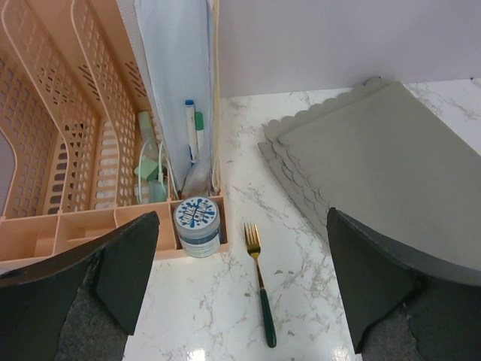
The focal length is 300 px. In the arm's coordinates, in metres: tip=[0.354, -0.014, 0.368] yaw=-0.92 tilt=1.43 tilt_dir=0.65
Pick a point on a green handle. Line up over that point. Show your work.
Green handle: at (269, 329)
Where the gripper would land: (245, 313)
Gap right in the picture ≈ 0.036 m
Gap up in the picture ≈ -0.022 m
Picture right, in the arm's axes = (cos(yaw), sin(yaw)) = (cos(-0.92), sin(-0.92)) = (0.606, -0.796)
Picture up, in the arm's axes = (-sin(yaw), cos(yaw)) = (0.796, 0.606)
Move = gap right * picture right + gap up * picture up = 0.036 * (0.606, -0.796) + (-0.022) * (0.796, 0.606) = (0.004, -0.042) m
New position = tip + move = (0.354, -0.014) + (0.004, -0.042) = (0.358, -0.056) m
Distance to move = sqrt(0.004^2 + (-0.042)^2) = 0.042 m
Already lined up (within 0.02 m)? 0.042 >= 0.02, so no
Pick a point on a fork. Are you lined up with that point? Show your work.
Fork: at (251, 232)
Where the gripper would land: (245, 313)
Gap right in the picture ≈ 0.010 m
Gap up in the picture ≈ 0.129 m
Picture right, in the arm's axes = (cos(yaw), sin(yaw)) = (cos(-0.92), sin(-0.92)) = (0.606, -0.796)
Picture up, in the arm's axes = (-sin(yaw), cos(yaw)) = (0.796, 0.606)
Move = gap right * picture right + gap up * picture up = 0.010 * (0.606, -0.796) + 0.129 * (0.796, 0.606) = (0.109, 0.070) m
New position = tip + move = (0.354, -0.014) + (0.109, 0.070) = (0.463, 0.056) m
Distance to move = sqrt(0.109^2 + 0.070^2) = 0.130 m
Lined up (within 0.02 m)? 0.130 >= 0.02, so no
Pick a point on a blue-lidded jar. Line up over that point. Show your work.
Blue-lidded jar: at (196, 216)
Where the gripper would land: (245, 313)
Gap right in the picture ≈ -0.068 m
Gap up in the picture ≈ 0.112 m
Picture right, in the arm's axes = (cos(yaw), sin(yaw)) = (cos(-0.92), sin(-0.92)) = (0.606, -0.796)
Picture up, in the arm's axes = (-sin(yaw), cos(yaw)) = (0.796, 0.606)
Move = gap right * picture right + gap up * picture up = -0.068 * (0.606, -0.796) + 0.112 * (0.796, 0.606) = (0.048, 0.122) m
New position = tip + move = (0.354, -0.014) + (0.048, 0.122) = (0.402, 0.108) m
Distance to move = sqrt(0.048^2 + 0.122^2) = 0.131 m
Already lined up (within 0.02 m)? 0.131 >= 0.02, so no
